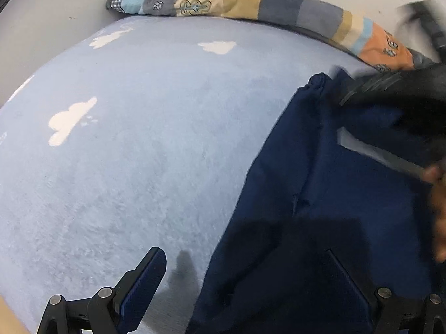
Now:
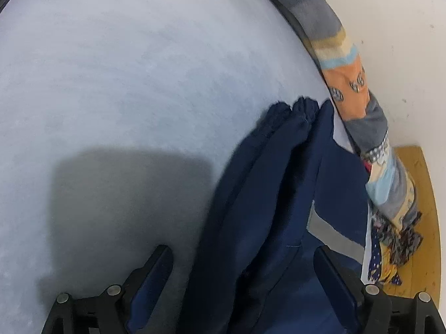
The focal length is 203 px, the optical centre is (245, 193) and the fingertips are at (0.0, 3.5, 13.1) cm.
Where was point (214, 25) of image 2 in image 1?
[238, 69]
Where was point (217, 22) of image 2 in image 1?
[240, 66]
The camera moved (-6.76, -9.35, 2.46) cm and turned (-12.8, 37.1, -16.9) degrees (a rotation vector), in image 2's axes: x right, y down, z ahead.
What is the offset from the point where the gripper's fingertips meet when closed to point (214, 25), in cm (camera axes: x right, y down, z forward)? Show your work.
Same point in image 1: (238, 69)
Lens distortion: too large to triangulate
Depth ≈ 16.9 cm
Right of the camera ≈ -3.5 cm
Down from the camera ≈ -18.9 cm
Offset = (right, down, depth) - fingertips = (-3.5, -18.9, 16.9) - (0.0, 3.5, 13.1) = (-3.5, -22.4, 3.8) cm
Between the fingers? no
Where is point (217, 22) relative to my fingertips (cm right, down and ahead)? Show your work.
Same point in image 1: (240, 66)
Lens distortion: too large to triangulate
Depth ≈ 17.4 cm
Right of the camera ≈ -3.3 cm
Down from the camera ≈ -20.1 cm
Offset = (right, down, depth) - fingertips = (-3.3, -20.1, 17.4) - (0.0, 3.5, 13.1) = (-3.3, -23.6, 4.3) cm
Between the fingers? no
